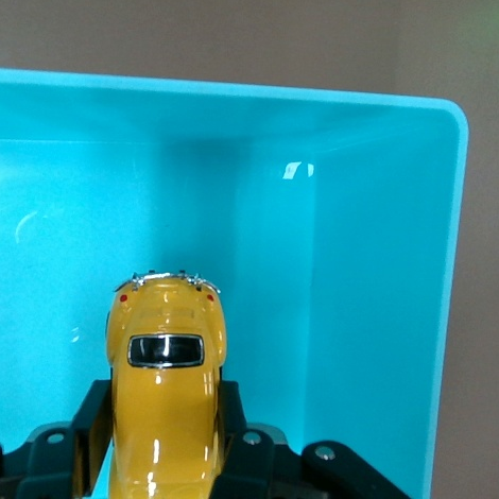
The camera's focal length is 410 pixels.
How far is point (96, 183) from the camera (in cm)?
22.2
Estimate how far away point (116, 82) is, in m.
0.130
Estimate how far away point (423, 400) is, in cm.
18.5
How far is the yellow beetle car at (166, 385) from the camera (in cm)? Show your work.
Actual size ≈ 3.7 cm
Opposite edges: (113, 385), (218, 385)
Size in the image = 218 - 113 = 105 px
Distance from the camera = focal length · actual size / size in the image = 410 · 3.7 / 105 = 14.4 cm
